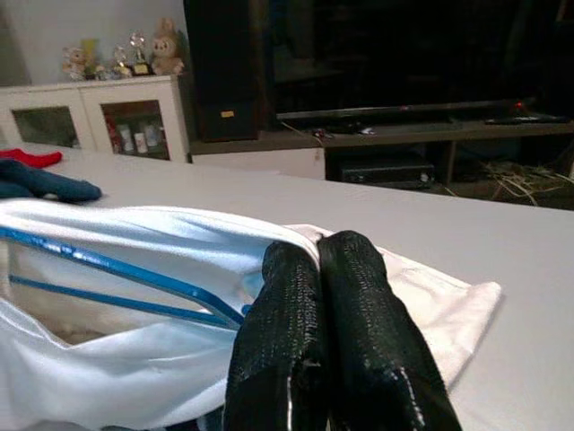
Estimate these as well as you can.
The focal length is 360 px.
What distance separates the surface at (495, 357) from the camera?
Options: 74.0 centimeters | 46.2 centimeters | 28.8 centimeters | 118.7 centimeters
28.8 centimeters
How far does the surface at (528, 369) lie from the point of view of this shot?
Options: 27.5 centimeters | 39.3 centimeters
27.5 centimeters
Pick the nearer of the surface at (146, 220) and the surface at (312, 299).
Options: the surface at (312, 299) | the surface at (146, 220)
the surface at (312, 299)
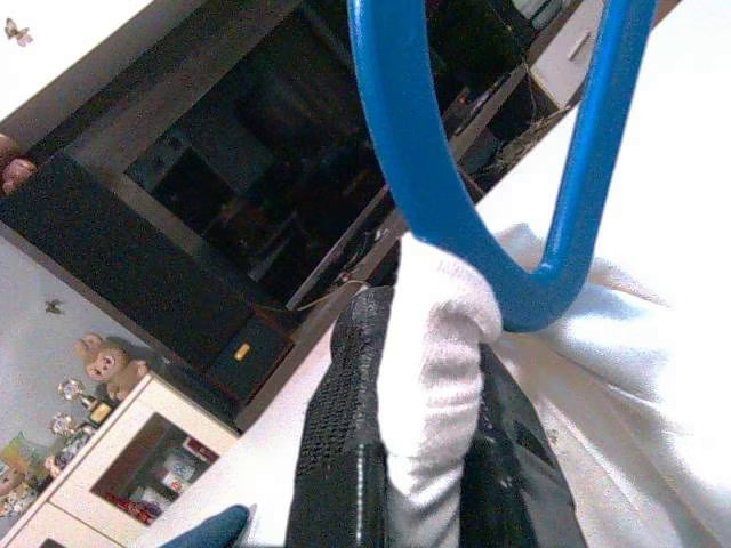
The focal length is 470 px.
What distance separates the surface at (714, 178) from the camera?
Options: 16.2 centimeters | 29.9 centimeters
29.9 centimeters
How far does the surface at (167, 483) lie from the point of view of this shot?
Options: 244.2 centimeters | 118.9 centimeters
118.9 centimeters
Pick the nearer of the surface at (86, 434) and the surface at (663, 186).
Options: the surface at (663, 186) | the surface at (86, 434)
the surface at (663, 186)
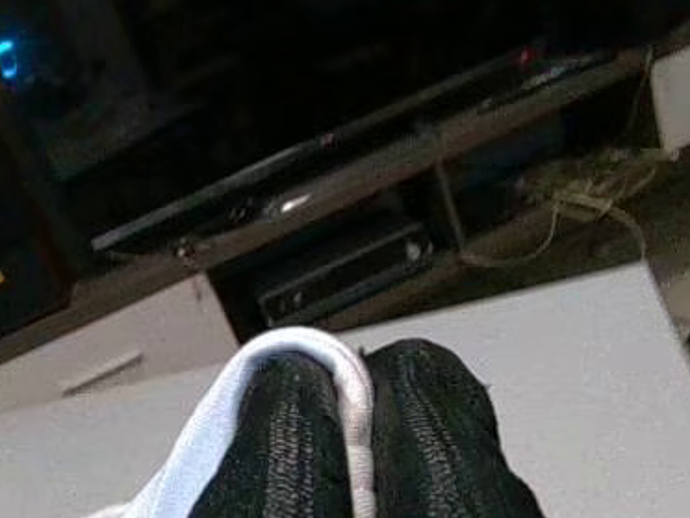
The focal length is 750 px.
What distance separates the surface at (412, 446) from the camera?
Options: 27.7 centimeters | 3.9 centimeters | 7.4 centimeters | 14.4 centimeters
7.4 centimeters
How far does the surface at (483, 392) lie from the point of view of this shot?
Options: 4.6 centimeters | 6.5 centimeters | 3.3 centimeters | 9.1 centimeters
9.1 centimeters
Pick the nearer of the surface at (689, 509) and the surface at (368, 385).
Options: the surface at (368, 385) | the surface at (689, 509)
the surface at (368, 385)
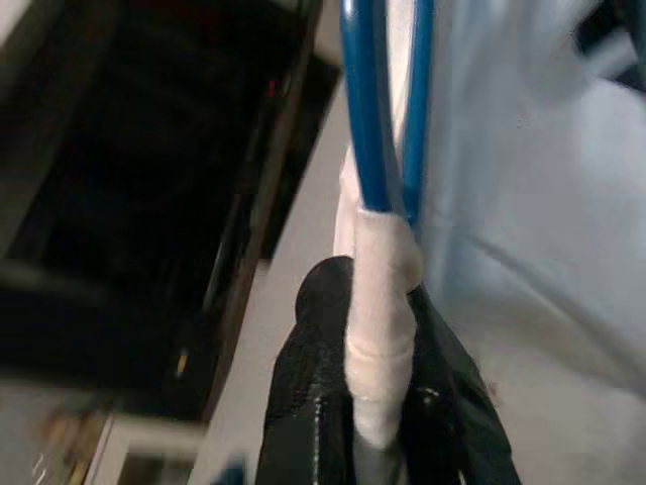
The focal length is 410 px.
What distance separates the surface at (473, 374) from the camera?
Options: 4.2 centimeters | 6.6 centimeters
6.6 centimeters
How far does the surface at (302, 354) lie from the point of view of this shot?
Options: 6.6 centimeters | 33.6 centimeters | 11.3 centimeters | 19.5 centimeters
6.6 centimeters
Pick the nearer of the surface at (106, 443) and the surface at (392, 234).
Options: the surface at (392, 234) | the surface at (106, 443)
the surface at (392, 234)
